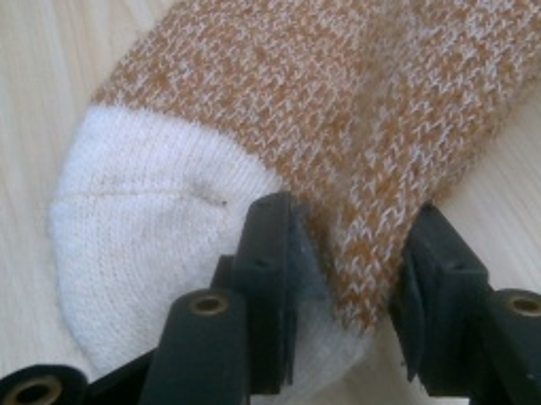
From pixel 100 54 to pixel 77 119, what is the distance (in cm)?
2.6

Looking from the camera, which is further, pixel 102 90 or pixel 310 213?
pixel 102 90

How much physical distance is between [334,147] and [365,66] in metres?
0.03

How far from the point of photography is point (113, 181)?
114 millimetres

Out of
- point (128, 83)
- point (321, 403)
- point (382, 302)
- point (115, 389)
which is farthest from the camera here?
point (128, 83)

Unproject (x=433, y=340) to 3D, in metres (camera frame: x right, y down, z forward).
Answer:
(0.026, 0.022, 0.073)

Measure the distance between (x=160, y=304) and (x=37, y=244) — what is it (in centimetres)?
5.9

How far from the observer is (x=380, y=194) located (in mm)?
89

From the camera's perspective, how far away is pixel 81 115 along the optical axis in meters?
0.15

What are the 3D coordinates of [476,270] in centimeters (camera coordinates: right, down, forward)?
(3.2, 1.0, 6.9)

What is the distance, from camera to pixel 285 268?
0.07m

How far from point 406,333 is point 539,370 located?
2.8 centimetres

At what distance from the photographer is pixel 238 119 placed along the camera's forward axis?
12.0 centimetres

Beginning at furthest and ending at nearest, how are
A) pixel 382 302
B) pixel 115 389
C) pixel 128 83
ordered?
1. pixel 128 83
2. pixel 382 302
3. pixel 115 389

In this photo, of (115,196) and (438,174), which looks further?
(115,196)

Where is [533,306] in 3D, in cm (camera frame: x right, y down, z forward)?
(4.0, 1.6, 6.7)

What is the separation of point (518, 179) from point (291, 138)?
0.06 m

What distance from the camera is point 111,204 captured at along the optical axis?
0.11m

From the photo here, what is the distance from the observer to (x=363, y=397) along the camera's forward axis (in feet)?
0.36

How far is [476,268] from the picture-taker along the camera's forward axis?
7.0cm

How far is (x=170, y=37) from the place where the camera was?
0.14 meters

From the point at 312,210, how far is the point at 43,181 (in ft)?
0.29

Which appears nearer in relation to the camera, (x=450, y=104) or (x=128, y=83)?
(x=450, y=104)
